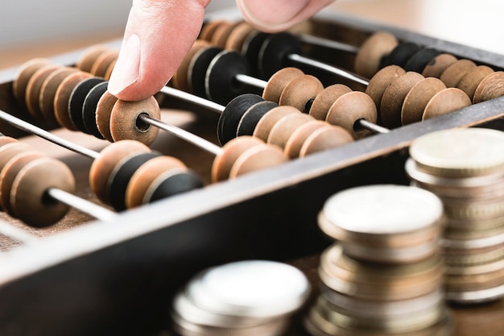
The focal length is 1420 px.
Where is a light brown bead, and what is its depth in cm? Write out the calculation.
Location: (38, 191)
Edges: (26, 222), (55, 159)
Span in pixels = √((55 − 26)² + (222 − 159)²) = 69 px
True span ≈ 1.4 cm
Depth = focal length × true span ÷ span in pixels = 1420 × 1.4 ÷ 69 = 28.8 cm
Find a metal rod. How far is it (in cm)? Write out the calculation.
Location: (183, 134)
Edges: (139, 115), (221, 151)
Span in pixels = √((221 − 139)² + (151 − 115)²) = 90 px
True span ≈ 2.0 cm
Depth = focal length × true span ÷ span in pixels = 1420 × 2.0 ÷ 90 = 31.6 cm
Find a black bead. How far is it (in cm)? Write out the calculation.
Location: (125, 178)
Edges: (110, 205), (142, 152)
Span in pixels = √((142 − 110)² + (205 − 152)²) = 62 px
True span ≈ 1.3 cm
Depth = focal length × true span ÷ span in pixels = 1420 × 1.3 ÷ 62 = 29.8 cm
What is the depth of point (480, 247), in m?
0.27
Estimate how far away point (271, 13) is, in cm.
37.2
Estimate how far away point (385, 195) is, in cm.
26.8
